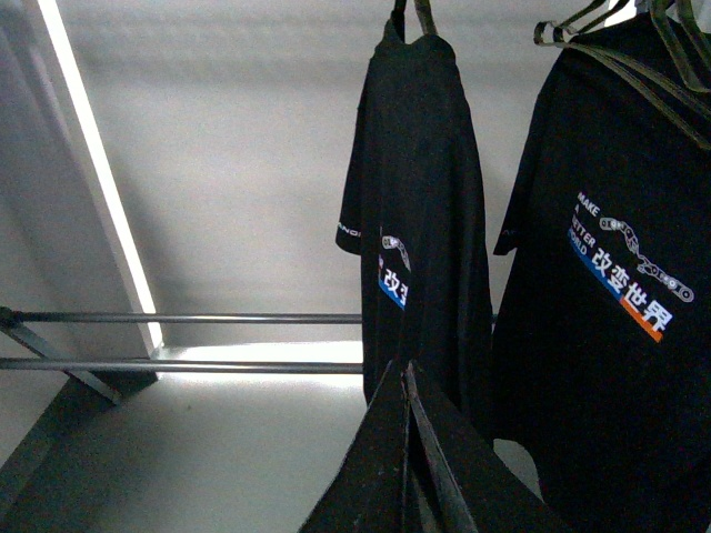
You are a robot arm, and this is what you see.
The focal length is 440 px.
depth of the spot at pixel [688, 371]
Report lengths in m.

Approximately 0.439 metres

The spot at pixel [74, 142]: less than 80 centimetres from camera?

Nope

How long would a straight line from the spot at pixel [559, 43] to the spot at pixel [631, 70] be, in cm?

Approximately 12.1 centimetres

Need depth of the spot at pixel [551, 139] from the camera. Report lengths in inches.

Approximately 24.2 inches

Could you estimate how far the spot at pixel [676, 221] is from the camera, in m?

Approximately 0.441 metres

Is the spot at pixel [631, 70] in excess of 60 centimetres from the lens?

Nope

